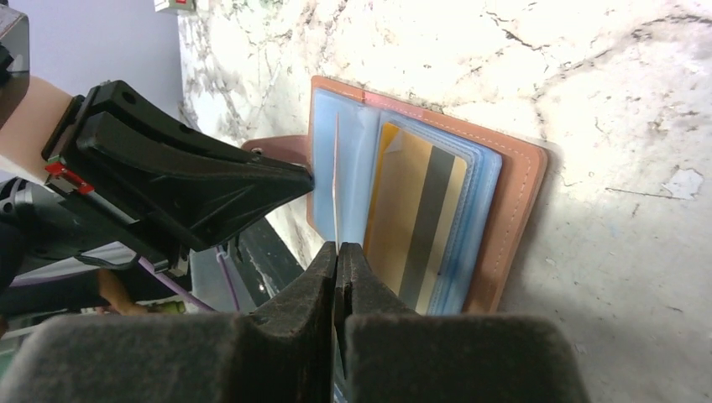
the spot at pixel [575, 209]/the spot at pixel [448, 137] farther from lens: The spot at pixel [448, 137].
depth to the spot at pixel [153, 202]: 0.196 m.
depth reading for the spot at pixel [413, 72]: 0.160 m.
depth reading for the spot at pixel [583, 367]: 0.115 m.
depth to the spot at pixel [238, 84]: 0.368 m.
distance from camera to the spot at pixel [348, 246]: 0.136 m.
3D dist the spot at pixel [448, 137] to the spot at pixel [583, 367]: 0.089 m.
